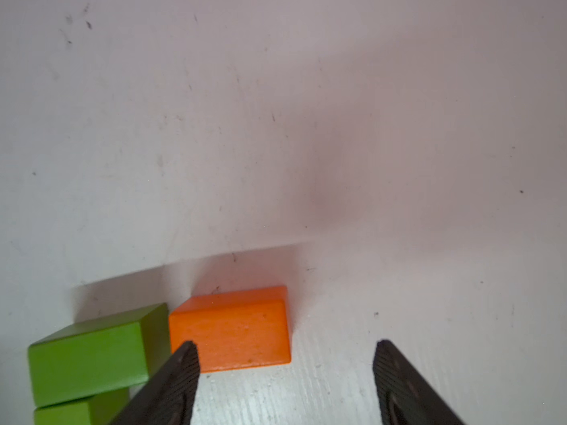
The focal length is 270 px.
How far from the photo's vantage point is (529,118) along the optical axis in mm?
162

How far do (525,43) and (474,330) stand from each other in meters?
0.17

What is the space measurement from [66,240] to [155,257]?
2.22 inches

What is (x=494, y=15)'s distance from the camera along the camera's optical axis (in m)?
0.17

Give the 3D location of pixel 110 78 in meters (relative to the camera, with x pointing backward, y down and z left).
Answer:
(-0.173, -0.080, 0.111)

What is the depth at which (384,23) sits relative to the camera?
0.17 meters

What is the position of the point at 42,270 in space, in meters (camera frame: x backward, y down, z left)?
(-0.171, 0.033, 0.147)

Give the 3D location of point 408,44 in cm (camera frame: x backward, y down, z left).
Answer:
(-16.6, -10.0, -8.0)

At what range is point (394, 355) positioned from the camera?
0.271 ft

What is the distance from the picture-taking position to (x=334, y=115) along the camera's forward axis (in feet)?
0.55

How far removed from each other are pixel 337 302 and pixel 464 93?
14.5 centimetres

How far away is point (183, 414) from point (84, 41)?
0.683 ft

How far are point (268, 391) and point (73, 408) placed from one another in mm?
99

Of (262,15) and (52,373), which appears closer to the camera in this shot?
(52,373)

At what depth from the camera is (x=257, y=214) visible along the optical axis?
0.548 ft

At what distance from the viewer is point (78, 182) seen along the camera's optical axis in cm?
17.2

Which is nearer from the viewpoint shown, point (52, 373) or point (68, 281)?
point (52, 373)

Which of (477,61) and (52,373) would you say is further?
(477,61)

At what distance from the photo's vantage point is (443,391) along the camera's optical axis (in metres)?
0.16

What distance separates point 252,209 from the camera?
0.549 ft

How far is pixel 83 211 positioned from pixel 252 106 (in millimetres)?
120
